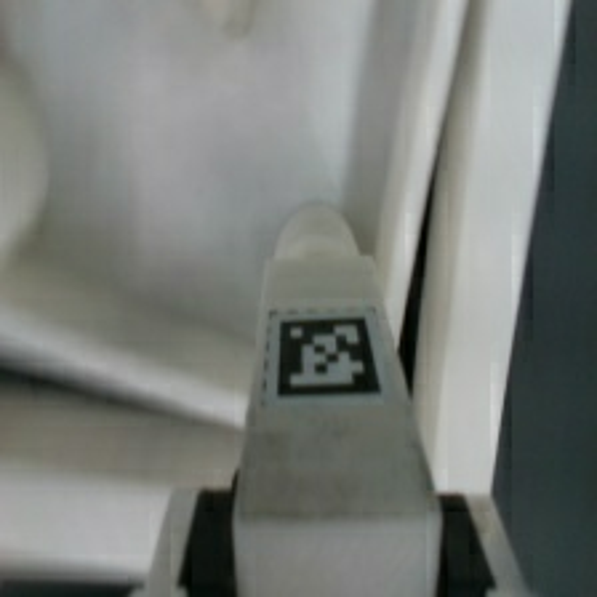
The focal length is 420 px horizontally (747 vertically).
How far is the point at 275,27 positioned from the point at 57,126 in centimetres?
8.5

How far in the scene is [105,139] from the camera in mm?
158

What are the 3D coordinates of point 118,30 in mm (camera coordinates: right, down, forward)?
(-66, -53, 151)

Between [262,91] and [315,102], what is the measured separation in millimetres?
20

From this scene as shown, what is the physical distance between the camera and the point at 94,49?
15.3cm

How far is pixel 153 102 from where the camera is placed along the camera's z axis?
0.15 meters

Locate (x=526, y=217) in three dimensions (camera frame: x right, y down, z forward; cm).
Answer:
(7.3, -1.4, 13.8)

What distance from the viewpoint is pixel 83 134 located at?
0.519 feet

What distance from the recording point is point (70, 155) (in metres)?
0.16

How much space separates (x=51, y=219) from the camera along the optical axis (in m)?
0.16

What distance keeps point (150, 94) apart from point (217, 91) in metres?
0.03

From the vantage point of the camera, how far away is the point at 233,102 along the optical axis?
0.506ft

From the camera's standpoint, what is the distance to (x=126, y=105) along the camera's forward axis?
0.16 m

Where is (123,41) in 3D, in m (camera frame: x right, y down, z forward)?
(-0.064, -0.051, 0.152)

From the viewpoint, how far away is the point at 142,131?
157mm

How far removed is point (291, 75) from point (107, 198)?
75mm

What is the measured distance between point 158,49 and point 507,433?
16.0 centimetres
